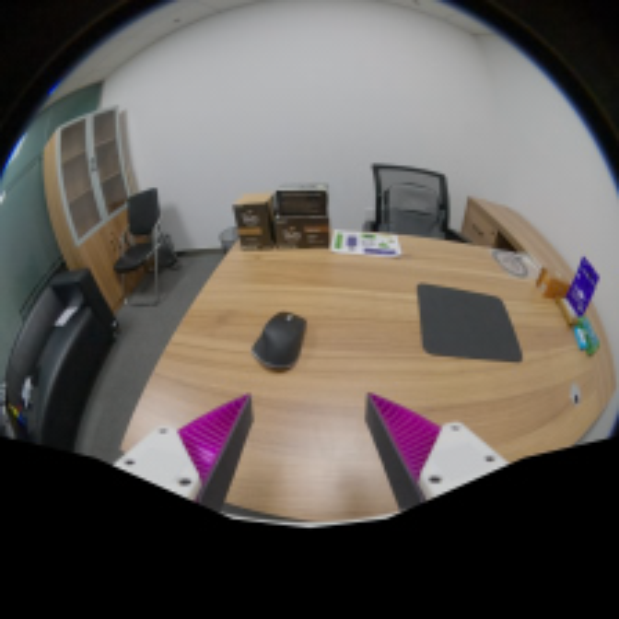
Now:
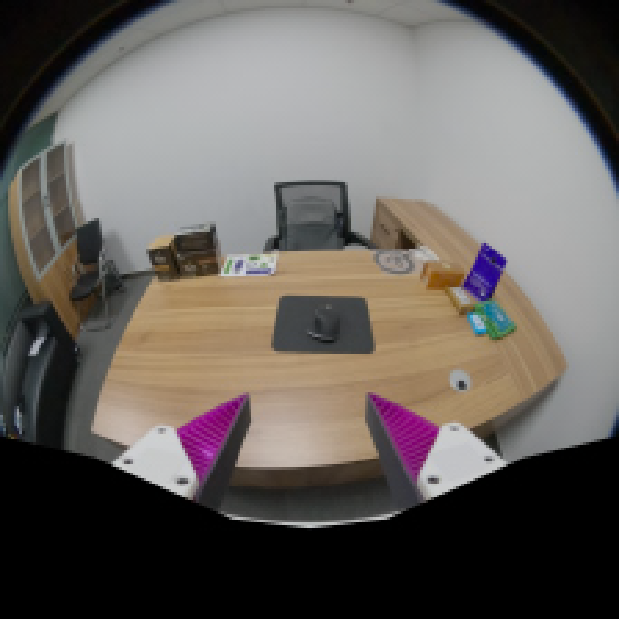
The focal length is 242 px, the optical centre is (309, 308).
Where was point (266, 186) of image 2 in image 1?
[351, 171]
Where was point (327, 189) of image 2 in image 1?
[427, 178]
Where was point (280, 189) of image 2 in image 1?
[379, 170]
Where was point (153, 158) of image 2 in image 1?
[223, 130]
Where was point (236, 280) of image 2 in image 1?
[352, 258]
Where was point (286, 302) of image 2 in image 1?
[424, 292]
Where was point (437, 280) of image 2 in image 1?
[552, 288]
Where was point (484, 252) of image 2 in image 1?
[583, 266]
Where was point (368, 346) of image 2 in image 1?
[517, 354]
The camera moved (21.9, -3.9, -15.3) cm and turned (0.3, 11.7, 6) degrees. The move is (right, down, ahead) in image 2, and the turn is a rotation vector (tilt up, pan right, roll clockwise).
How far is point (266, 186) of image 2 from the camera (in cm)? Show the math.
Same point in image 1: (351, 171)
Lens distortion: too large to triangulate
Depth ≈ 172.2 cm
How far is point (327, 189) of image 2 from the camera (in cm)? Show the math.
Same point in image 1: (427, 178)
Lens distortion: too large to triangulate
Depth ≈ 128.2 cm
